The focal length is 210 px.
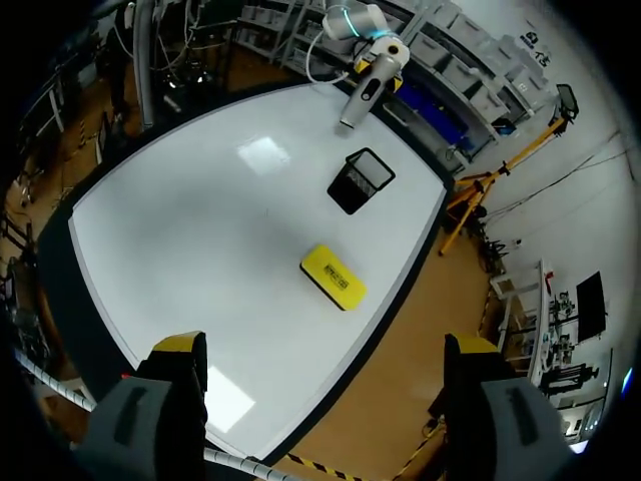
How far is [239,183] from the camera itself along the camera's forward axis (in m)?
0.35

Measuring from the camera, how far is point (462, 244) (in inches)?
74.38

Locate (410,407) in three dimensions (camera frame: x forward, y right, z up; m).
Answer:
(1.067, 0.591, -1.134)

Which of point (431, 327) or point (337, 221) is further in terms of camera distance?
point (431, 327)

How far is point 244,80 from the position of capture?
5.203ft

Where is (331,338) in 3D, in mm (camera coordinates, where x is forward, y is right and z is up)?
(313, 8, -147)

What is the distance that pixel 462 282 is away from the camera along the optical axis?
5.512 ft

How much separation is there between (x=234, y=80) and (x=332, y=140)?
202.7 cm

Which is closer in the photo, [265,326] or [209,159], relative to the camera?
[265,326]

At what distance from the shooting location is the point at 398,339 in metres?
1.23

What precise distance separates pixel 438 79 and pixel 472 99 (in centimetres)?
60.6

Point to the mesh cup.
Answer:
(361, 180)

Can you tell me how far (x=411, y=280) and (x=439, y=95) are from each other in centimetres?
206.6

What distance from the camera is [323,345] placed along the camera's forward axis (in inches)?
11.96

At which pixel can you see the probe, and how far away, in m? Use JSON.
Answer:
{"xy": [361, 96], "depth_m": 0.344}

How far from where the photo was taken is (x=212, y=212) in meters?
0.31

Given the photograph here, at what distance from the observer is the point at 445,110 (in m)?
1.35

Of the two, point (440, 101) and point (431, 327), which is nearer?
point (431, 327)

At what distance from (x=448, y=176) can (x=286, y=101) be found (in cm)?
61.1
